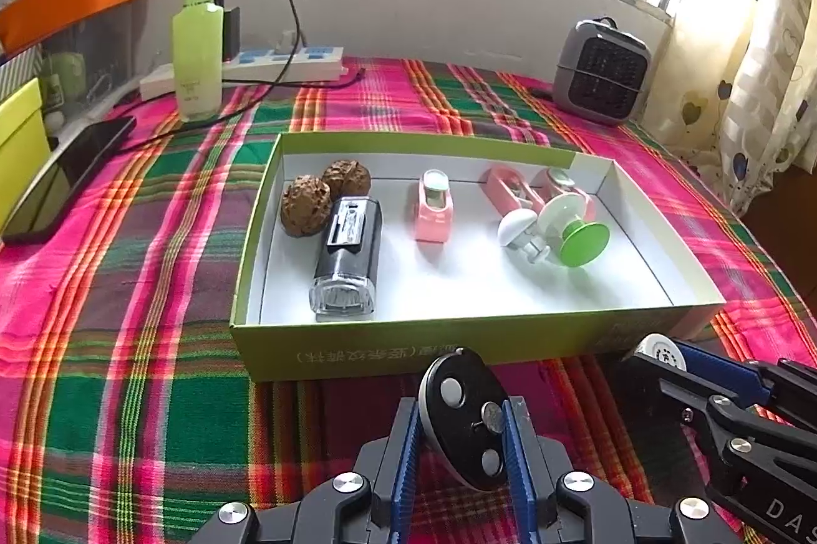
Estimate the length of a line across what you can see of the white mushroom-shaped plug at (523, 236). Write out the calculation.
Physical size ≈ 2.2 cm
Opposite edges: (501, 245), (537, 232)
Size in the image = sqrt((537 - 501)^2 + (245 - 232)^2) = 38 px
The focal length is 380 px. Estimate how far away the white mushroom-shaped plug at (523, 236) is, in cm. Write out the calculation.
Depth = focal length * physical size / size in the image = 380 * 2.2 / 38 = 22.0 cm
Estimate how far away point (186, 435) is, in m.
0.115
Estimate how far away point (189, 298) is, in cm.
15.2
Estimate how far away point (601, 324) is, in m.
0.161
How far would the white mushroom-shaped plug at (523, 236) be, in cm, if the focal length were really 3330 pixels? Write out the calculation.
Depth = focal length * physical size / size in the image = 3330 * 2.2 / 38 = 192.8 cm
